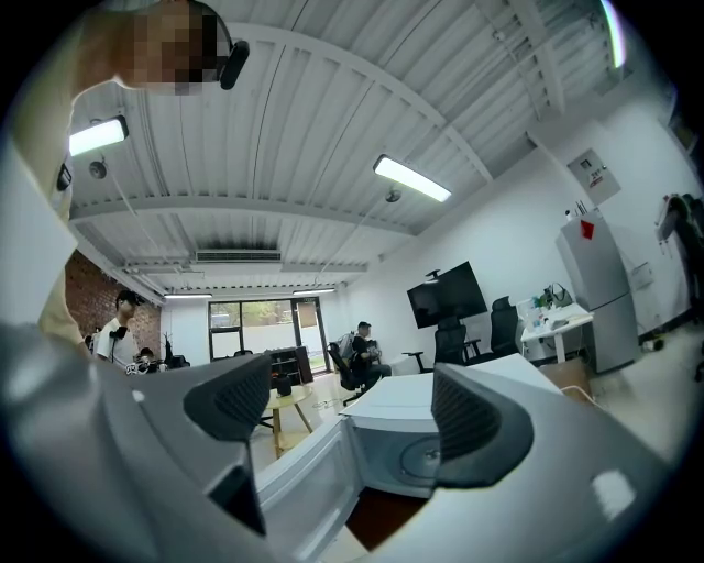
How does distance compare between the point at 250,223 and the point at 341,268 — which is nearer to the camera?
the point at 250,223

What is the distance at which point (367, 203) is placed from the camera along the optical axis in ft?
8.631

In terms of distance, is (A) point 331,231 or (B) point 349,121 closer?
(B) point 349,121

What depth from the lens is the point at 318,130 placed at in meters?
1.443

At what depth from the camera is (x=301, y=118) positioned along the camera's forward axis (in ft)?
4.212

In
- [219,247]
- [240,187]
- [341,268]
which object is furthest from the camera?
[341,268]

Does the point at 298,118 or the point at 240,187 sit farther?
the point at 240,187

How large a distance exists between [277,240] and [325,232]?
34.38 inches

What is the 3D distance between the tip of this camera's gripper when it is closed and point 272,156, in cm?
214.9

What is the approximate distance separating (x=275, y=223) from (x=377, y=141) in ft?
6.193

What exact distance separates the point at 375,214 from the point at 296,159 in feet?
5.272

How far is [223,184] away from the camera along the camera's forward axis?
64.78 inches

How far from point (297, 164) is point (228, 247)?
6.874ft

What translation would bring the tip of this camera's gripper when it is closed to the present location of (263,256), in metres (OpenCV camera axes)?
(-1.699, -0.271, 2.960)

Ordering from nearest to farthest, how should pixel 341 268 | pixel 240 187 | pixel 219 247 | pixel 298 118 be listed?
pixel 298 118, pixel 240 187, pixel 219 247, pixel 341 268

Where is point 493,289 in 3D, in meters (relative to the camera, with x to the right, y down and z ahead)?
(2.203, 0.338, 2.092)

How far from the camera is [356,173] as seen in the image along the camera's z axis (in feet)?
6.761

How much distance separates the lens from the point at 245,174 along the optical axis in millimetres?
1640

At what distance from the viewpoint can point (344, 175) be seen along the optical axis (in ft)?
6.759

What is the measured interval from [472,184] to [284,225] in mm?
3328

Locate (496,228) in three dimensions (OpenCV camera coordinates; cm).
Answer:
(229.1, -62.0, 207.7)

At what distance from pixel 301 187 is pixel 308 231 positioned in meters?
0.881

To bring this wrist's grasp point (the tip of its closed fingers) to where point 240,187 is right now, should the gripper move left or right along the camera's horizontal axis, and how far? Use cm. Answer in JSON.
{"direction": "left", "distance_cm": 138.5}

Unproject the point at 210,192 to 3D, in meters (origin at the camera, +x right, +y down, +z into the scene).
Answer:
(-1.800, -0.967, 1.674)

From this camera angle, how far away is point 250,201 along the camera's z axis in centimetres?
198.9

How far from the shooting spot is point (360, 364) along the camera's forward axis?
7.698 ft
